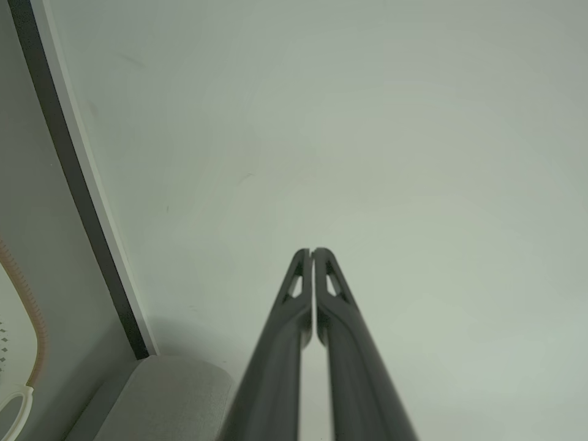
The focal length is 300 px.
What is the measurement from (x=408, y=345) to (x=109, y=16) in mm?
971

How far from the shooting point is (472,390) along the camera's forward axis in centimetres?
86.2

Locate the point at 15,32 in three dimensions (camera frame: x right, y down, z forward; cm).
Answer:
(-47.6, -32.3, 51.0)

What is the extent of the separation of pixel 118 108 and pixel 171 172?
0.144 metres

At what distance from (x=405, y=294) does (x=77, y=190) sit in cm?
77.9

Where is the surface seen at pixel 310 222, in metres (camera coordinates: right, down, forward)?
(0.037, 0.005, 0.650)

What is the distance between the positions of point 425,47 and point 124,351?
99.7 cm

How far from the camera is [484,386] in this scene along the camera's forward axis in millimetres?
850

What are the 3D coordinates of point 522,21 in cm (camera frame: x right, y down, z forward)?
(37.1, -32.5, 46.6)

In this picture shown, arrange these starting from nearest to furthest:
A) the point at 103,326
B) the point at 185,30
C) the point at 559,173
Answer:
the point at 185,30 → the point at 559,173 → the point at 103,326

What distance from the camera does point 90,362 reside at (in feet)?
2.256

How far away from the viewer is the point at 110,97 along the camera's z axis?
0.560m

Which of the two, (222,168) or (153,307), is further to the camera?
(153,307)

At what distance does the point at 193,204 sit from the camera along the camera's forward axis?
25.48 inches

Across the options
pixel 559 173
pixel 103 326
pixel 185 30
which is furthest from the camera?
pixel 103 326

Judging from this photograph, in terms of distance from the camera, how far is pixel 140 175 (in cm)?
62.4

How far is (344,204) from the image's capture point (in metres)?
0.626

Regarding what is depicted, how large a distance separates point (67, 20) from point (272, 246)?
548 millimetres

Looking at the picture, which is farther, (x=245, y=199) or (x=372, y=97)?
(x=245, y=199)

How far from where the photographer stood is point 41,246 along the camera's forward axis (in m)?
0.571

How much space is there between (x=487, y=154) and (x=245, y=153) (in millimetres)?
469

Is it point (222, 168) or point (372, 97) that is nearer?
point (372, 97)

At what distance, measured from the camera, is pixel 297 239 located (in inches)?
26.35
